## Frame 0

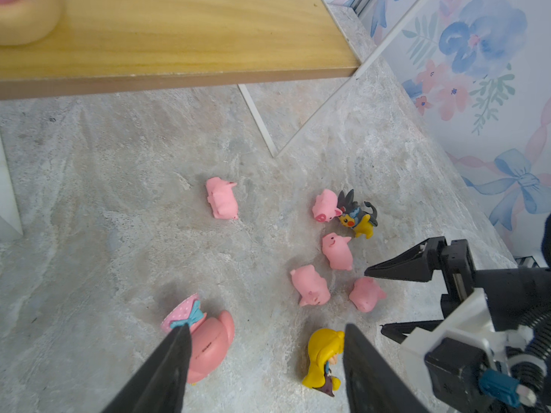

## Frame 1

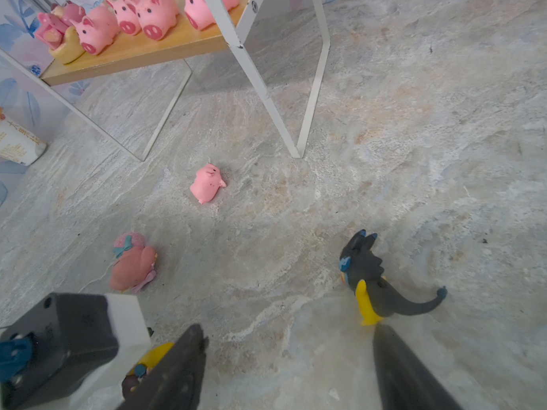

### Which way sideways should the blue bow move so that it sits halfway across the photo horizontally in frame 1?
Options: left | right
right

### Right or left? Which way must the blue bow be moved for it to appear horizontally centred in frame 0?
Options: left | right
left

